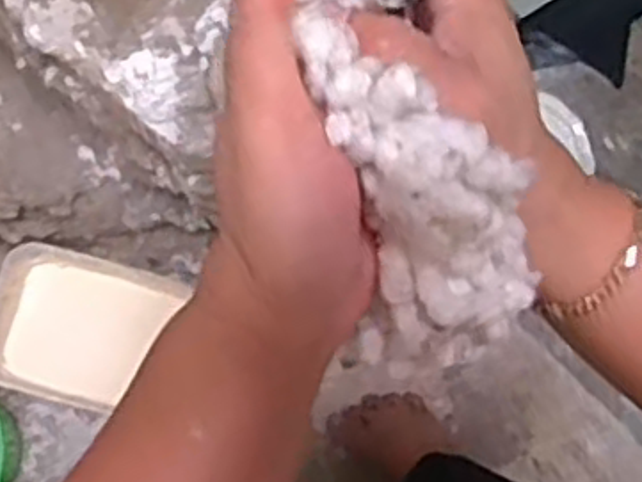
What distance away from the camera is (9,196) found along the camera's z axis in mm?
797

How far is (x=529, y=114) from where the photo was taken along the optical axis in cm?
31.5

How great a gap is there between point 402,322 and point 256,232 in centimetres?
6.0

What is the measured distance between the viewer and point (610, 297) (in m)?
0.333

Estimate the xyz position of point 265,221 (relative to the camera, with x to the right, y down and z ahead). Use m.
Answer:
(-0.015, -0.005, 0.278)

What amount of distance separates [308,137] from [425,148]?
32mm

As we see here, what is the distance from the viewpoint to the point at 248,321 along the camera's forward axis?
0.935 ft

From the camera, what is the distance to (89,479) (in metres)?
0.292

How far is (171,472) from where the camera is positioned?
0.929ft

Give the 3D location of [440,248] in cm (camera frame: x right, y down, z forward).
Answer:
(3.4, 0.2, 28.9)

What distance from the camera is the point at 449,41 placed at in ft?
1.041

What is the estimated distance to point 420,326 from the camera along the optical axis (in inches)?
12.15

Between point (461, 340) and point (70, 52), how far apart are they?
380 millimetres

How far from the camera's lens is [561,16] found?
1754 millimetres

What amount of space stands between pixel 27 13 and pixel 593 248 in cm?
40.6

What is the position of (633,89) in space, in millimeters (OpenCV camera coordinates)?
(573, -278, 1867)
